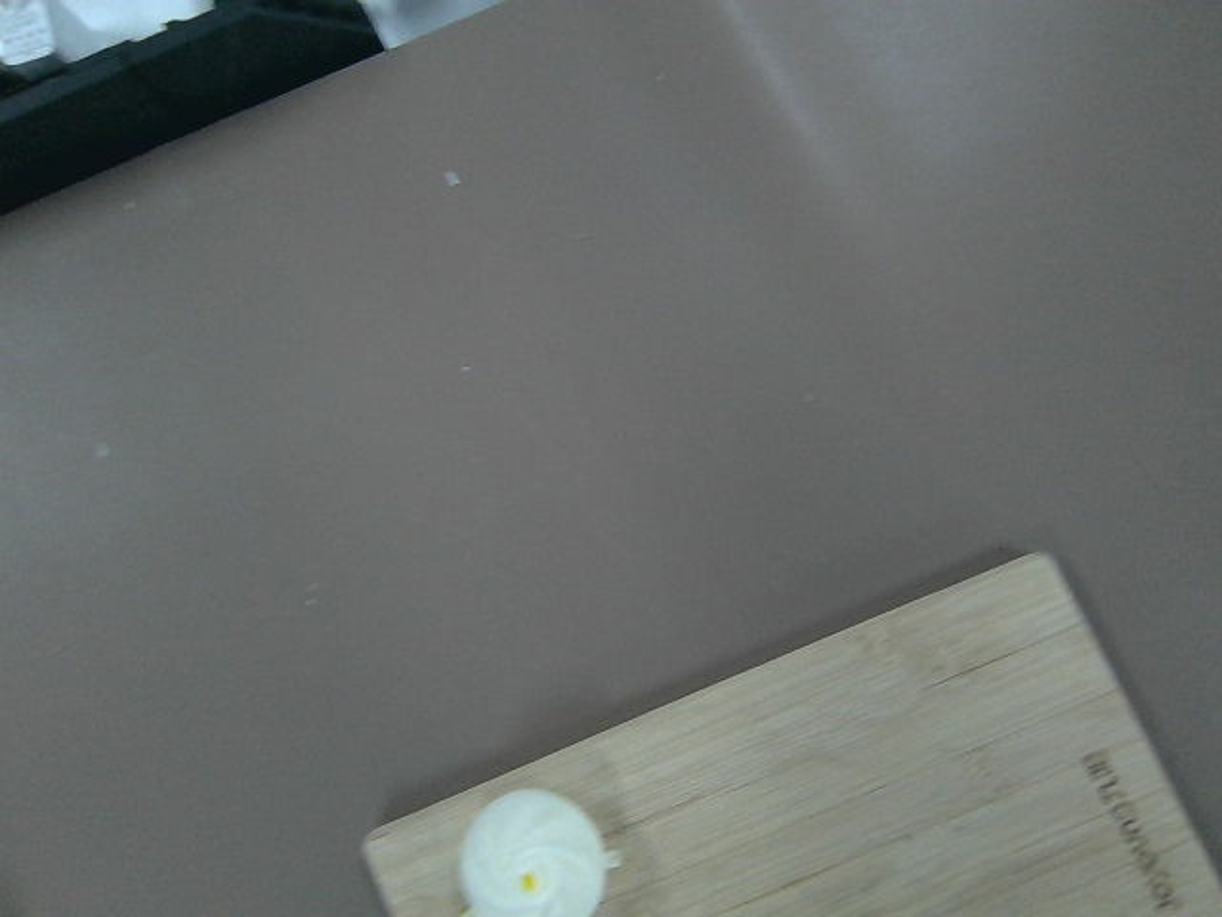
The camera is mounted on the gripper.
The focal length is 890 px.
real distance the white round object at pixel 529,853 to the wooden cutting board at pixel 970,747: 19.0 cm.
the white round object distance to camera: 34.7 cm.
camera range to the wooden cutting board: 37.9 cm.
